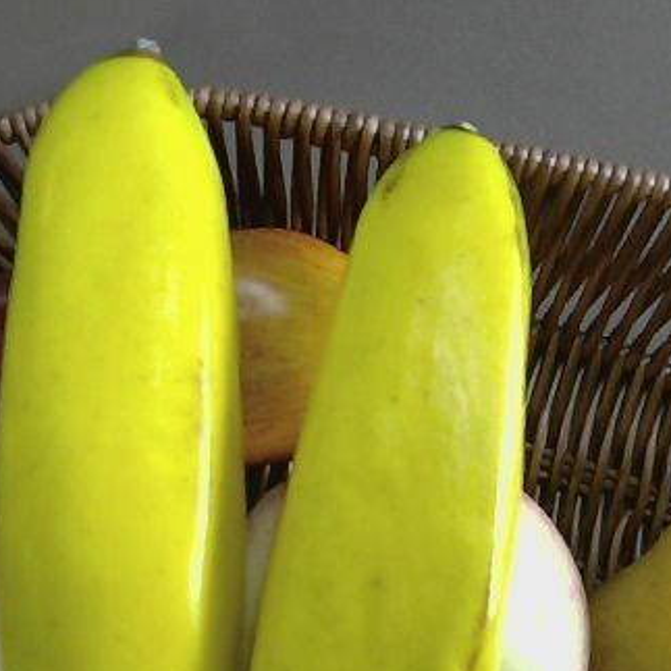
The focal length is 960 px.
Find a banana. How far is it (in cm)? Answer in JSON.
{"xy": [374, 657], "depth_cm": 14.3}
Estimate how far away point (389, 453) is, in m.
0.150
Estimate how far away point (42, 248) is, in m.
0.162
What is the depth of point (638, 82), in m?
0.254
